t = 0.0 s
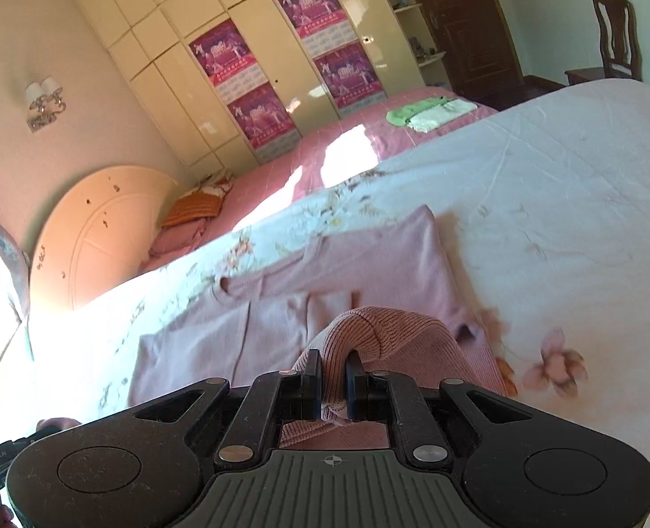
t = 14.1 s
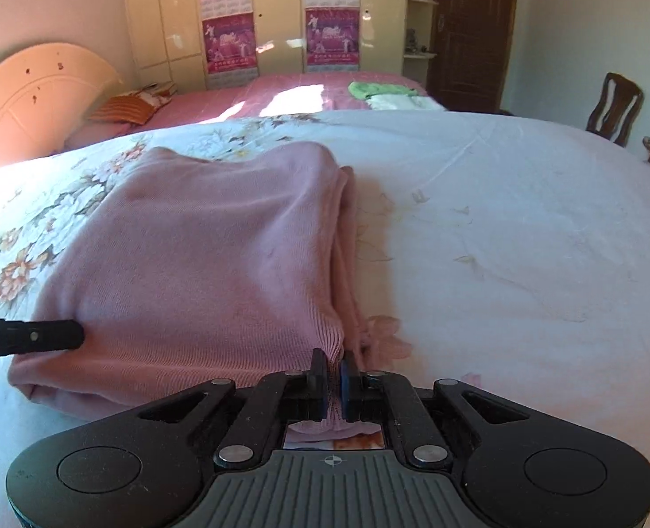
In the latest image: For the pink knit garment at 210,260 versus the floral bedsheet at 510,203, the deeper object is the floral bedsheet.
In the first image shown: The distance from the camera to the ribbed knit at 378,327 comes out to 14 cm.
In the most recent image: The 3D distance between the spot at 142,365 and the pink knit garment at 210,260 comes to 7 cm.
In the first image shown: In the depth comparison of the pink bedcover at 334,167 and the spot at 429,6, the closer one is the pink bedcover at 334,167.
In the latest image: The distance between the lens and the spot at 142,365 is 15 cm.
